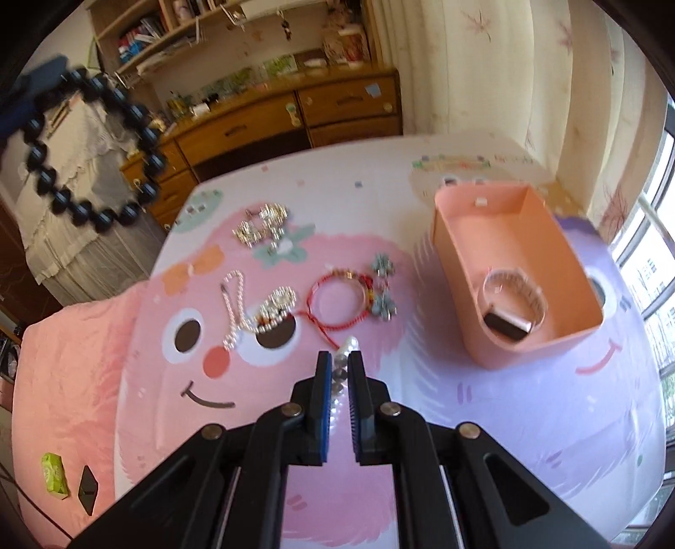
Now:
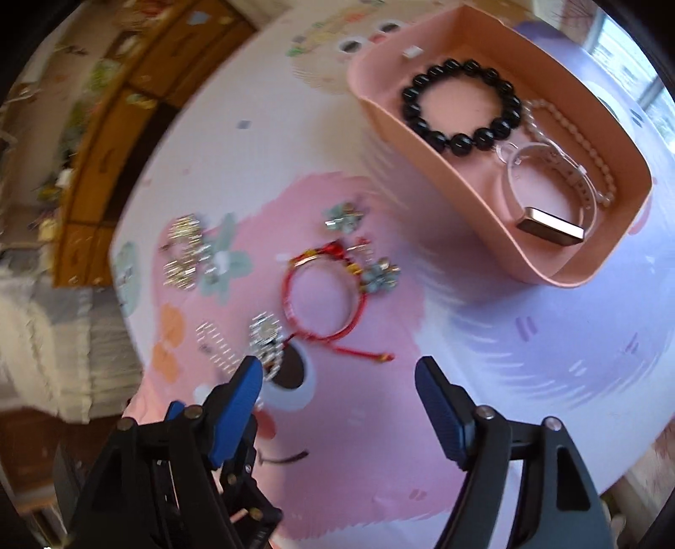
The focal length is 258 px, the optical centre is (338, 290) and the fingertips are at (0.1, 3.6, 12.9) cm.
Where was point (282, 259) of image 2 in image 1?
[329, 267]
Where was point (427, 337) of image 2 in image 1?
[390, 361]
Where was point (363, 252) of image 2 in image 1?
[382, 290]
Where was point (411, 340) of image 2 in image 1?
[378, 358]
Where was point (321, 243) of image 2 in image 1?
[360, 272]
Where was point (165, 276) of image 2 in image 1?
[237, 228]
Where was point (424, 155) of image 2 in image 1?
[449, 255]
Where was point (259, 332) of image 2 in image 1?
[276, 298]
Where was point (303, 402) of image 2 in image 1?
[267, 362]
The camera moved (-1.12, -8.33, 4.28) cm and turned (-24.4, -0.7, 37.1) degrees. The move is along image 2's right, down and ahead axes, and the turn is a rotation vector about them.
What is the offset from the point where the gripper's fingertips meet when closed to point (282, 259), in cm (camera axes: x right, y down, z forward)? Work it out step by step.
Match in image 1: (329, 267)
Lens distortion: small
Corrected for the turn = (329, 267) rotated by (24.4, 0.7, -37.1) degrees = (280, 164)
Parallax in y = 164 - 259 = -95 px
Pixels from centre = 164 - 290 = -126 px
Depth = (focal length · move down - pixels from centre · move ahead) / parallax = (258 · (-8.33) - (-126) · 4.28) / (-95) = (-2149.14 - (-539.28)) / (-95) = -1609.86 / (-95) = 16.9 cm
Right of the camera = (x - centre x) · depth / focal length = (282 - 338) · 16.9 / 258 = -3.7 cm
Down from the camera = (y - centre y) · depth / focal length = (259 - 290) · 16.9 / 258 = -2.0 cm
Offset = (right, down, depth) - fingertips = (-3.7, -2.0, 16.9) - (0.1, 3.6, 12.9) = (-3.8, -5.6, 4.0) cm
Between the fingers? no
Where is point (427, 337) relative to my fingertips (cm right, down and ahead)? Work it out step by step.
Match in image 1: (390, 361)
Lens distortion: small
Corrected for the turn = (390, 361) rotated by (24.4, 0.7, -37.1) degrees = (391, 209)
Parallax in y = 209 - 337 = -128 px
Pixels from centre = 209 - 290 = -81 px
Depth = (focal length · move down - pixels from centre · move ahead) / parallax = (258 · (-8.33) - (-81) · 4.28) / (-128) = (-2149.14 - (-346.68)) / (-128) = -1802.46 / (-128) = 14.1 cm
Right of the camera ≈ 5.2 cm
Down from the camera ≈ 2.7 cm
Offset = (right, down, depth) - fingertips = (5.2, 2.7, 14.1) - (0.1, 3.6, 12.9) = (5.1, -0.9, 1.2) cm
Between the fingers? no
